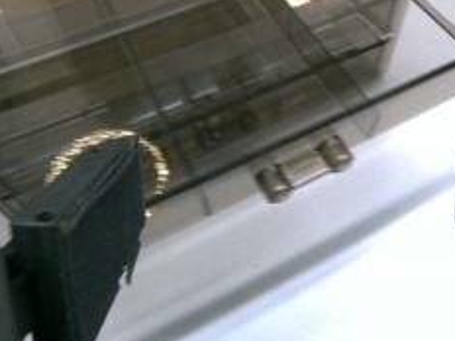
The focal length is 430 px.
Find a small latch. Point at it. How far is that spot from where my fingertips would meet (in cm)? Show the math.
Where the fingertips would meet: pixel (294, 159), depth ≈ 11.2 cm
Small latch: pixel (291, 173), depth ≈ 14.6 cm
Forward = object depth − fingertip depth = 14.6 − 11.2 = 3.4 cm
Right of the fingertips ≈ 0.2 cm
Down from the fingertips ≈ 0.7 cm
Straight-line distance = √(forward² + right² + down²) = √(3.4² + 0.2² + 0.7²) = 3.5 cm
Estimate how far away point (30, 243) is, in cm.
6.3
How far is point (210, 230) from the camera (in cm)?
22.2
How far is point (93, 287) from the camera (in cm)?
7.2
